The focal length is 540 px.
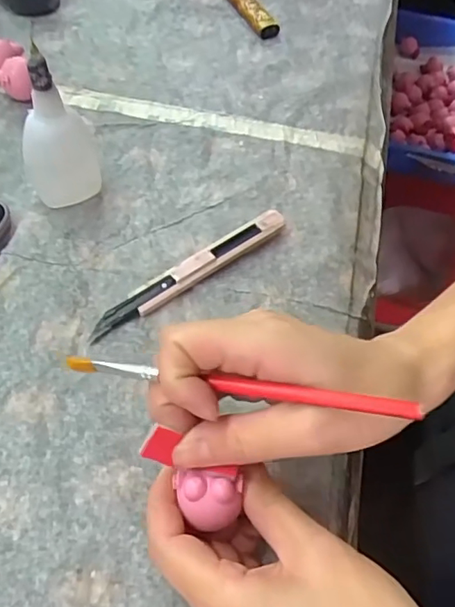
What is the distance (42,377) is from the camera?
0.292m

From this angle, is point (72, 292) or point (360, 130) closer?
point (72, 292)

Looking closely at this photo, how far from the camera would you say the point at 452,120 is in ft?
2.722

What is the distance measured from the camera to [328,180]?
39.1 centimetres

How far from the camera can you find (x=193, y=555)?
198mm

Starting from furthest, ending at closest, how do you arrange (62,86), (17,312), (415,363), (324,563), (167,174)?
(62,86)
(167,174)
(17,312)
(415,363)
(324,563)

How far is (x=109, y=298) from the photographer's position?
32.2 cm

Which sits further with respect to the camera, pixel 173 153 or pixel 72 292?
pixel 173 153

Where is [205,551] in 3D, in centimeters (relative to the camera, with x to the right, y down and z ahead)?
(-0.8, 9.3, 20.1)

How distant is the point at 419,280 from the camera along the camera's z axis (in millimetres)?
1158

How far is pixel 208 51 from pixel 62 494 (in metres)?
0.375

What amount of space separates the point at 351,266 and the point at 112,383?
0.555 ft

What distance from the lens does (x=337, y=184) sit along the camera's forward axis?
1.281 feet

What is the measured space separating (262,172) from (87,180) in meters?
0.122

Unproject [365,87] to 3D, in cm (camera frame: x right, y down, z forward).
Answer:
(11.4, -17.9, 45.8)

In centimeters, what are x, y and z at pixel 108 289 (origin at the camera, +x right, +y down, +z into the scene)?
(-7.2, -0.9, 32.7)

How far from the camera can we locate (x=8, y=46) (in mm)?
405

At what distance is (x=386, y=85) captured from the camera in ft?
1.562

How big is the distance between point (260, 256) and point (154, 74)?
0.645ft

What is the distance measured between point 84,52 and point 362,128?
23.3 centimetres

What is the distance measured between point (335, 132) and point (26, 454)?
31.7 centimetres

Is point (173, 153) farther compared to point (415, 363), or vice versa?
point (173, 153)

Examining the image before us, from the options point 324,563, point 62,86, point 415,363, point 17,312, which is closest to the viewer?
point 324,563
